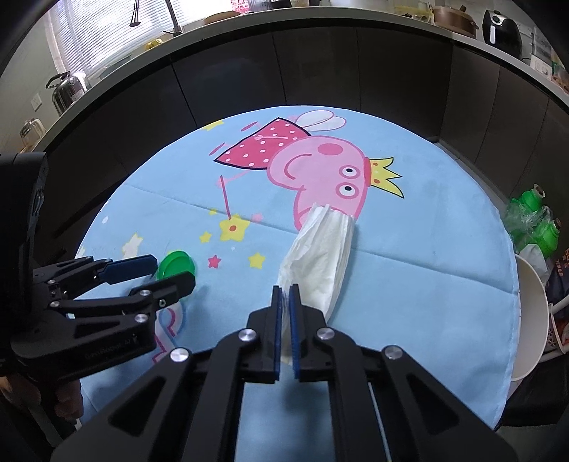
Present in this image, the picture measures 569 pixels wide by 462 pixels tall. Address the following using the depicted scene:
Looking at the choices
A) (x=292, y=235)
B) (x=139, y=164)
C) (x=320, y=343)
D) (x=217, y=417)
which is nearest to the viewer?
(x=217, y=417)

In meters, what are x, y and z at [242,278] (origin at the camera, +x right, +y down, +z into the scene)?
(-0.033, 0.032, 0.163)

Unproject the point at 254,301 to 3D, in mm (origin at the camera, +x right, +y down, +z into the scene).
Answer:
(-22, 47, 150)

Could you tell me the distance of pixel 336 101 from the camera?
75.6cm

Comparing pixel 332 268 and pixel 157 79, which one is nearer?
pixel 332 268

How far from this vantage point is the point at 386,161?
8.32 inches

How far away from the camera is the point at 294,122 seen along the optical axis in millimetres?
294

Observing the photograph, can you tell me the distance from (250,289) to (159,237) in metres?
0.126

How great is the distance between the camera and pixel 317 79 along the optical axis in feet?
2.177

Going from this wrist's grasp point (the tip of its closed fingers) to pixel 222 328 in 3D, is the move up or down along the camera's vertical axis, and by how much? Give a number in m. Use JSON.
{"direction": "down", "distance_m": 0.029}

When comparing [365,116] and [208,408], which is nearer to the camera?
[208,408]

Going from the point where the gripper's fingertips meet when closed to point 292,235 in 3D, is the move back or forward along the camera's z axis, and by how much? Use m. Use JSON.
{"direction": "forward", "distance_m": 0.048}

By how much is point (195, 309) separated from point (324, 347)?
11.7 cm

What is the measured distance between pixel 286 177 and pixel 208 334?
166 millimetres

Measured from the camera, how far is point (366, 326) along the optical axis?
0.126 meters

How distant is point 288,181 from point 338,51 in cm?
76.0

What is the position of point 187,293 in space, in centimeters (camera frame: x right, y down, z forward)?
(-7.3, 4.2, 14.8)

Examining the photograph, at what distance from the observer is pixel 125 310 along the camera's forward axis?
93 millimetres

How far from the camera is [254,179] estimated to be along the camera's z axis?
22.9 centimetres

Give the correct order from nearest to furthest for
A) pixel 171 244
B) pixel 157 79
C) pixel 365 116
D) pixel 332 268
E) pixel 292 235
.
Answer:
pixel 332 268, pixel 292 235, pixel 171 244, pixel 365 116, pixel 157 79

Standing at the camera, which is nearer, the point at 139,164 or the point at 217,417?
the point at 217,417

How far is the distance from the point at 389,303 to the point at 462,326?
62mm

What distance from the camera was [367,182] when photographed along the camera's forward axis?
198 mm

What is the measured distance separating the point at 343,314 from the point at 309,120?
0.892ft

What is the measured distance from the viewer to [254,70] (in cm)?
57.7

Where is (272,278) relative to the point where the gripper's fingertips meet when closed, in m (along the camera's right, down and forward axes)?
(-0.011, -0.006, 0.030)

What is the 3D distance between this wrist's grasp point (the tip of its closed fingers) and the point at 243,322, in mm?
41
